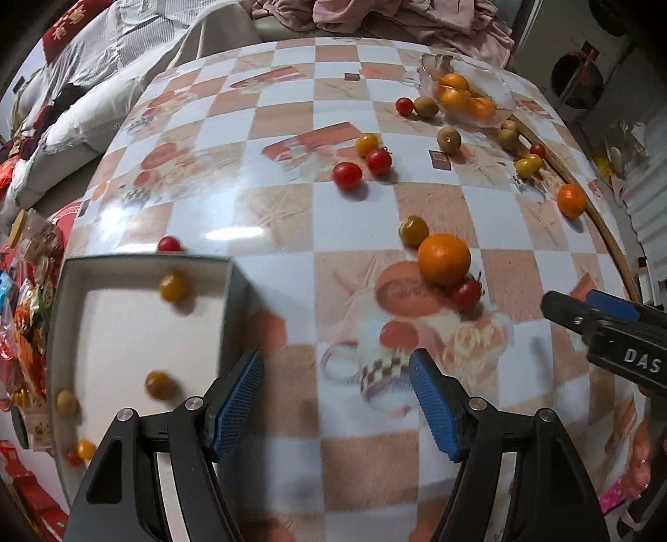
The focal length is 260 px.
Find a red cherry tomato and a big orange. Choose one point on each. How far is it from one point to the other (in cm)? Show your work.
Red cherry tomato: at (348, 174), depth ≈ 18.3 cm
Big orange: at (443, 257), depth ≈ 14.9 cm
Gap across the image ≈ 8.8 cm
Depth gap = 18.3 − 14.9 = 3.4 cm
Total distance = √(gap across the image² + depth gap²) = √(8.8² + 3.4²) = 9.4 cm
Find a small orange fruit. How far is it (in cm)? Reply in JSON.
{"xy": [452, 79], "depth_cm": 22.0}
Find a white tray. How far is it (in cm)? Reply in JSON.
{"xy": [142, 332], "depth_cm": 15.8}
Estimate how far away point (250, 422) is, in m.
0.146
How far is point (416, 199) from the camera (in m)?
0.196
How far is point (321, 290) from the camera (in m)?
0.173
